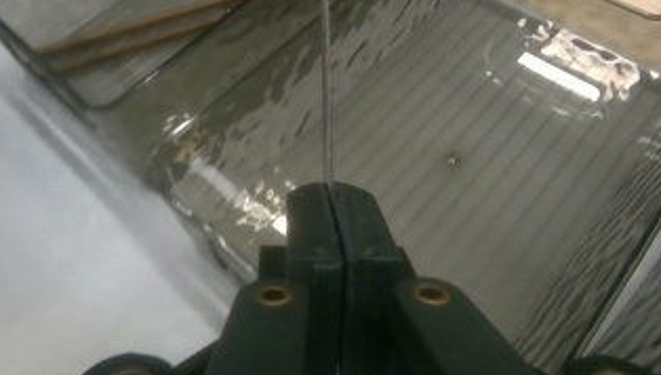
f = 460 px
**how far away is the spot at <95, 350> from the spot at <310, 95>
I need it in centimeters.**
About 17.1 centimeters.

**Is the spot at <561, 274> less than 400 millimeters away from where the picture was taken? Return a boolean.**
true

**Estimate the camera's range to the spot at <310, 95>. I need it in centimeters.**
I'd say 25.5 centimeters.

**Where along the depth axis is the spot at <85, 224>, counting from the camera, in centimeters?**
Its depth is about 24.1 centimeters.

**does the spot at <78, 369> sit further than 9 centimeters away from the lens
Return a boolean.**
true

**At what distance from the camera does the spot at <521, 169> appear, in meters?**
Close to 0.259 meters.

